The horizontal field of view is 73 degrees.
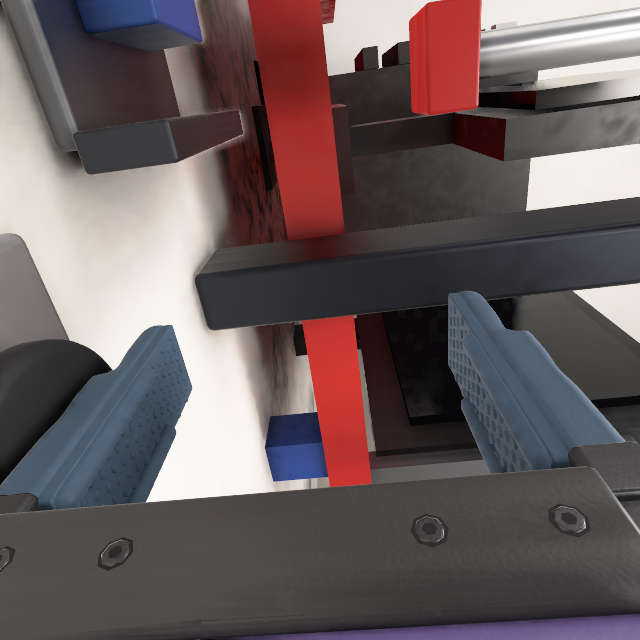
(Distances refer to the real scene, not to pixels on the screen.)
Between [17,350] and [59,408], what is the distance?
0.062ft

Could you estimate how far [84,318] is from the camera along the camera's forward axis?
19.0cm

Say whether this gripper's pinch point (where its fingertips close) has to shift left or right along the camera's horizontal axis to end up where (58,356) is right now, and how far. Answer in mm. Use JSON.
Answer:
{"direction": "left", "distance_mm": 69}

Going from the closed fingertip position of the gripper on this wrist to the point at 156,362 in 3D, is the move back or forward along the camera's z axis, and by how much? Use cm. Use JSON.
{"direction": "back", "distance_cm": 2.0}

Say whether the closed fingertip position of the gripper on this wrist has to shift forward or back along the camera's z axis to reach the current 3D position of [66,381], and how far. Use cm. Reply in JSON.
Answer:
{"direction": "back", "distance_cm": 3.3}

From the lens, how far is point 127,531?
0.063 m

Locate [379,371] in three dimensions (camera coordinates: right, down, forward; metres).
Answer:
(0.096, 0.083, 0.696)

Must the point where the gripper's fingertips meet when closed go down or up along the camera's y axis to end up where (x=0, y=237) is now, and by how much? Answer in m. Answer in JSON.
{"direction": "up", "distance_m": 0.035}

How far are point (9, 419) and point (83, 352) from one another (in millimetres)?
33

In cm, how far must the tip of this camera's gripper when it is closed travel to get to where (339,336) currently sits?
27.0

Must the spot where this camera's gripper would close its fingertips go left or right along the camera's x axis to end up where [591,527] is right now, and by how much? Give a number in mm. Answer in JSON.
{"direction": "right", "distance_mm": 37}

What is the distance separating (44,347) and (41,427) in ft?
0.068

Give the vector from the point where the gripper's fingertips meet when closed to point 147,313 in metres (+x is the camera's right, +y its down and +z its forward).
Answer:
(-0.098, -0.012, 0.096)

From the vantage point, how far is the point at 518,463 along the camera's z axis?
93 millimetres

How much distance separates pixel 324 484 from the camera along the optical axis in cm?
81.0

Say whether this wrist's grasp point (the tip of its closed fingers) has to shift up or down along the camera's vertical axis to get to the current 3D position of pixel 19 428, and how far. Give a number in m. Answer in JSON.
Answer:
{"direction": "down", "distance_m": 0.017}

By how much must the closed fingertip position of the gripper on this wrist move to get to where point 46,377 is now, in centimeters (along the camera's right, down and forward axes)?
(-6.9, 0.7, -4.1)

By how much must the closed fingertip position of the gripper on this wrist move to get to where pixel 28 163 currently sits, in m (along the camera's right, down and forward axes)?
(-0.110, -0.069, 0.013)

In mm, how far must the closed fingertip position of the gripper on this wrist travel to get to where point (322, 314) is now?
186

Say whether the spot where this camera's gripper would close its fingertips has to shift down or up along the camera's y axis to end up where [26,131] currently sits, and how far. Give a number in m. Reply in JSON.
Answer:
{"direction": "up", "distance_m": 0.081}
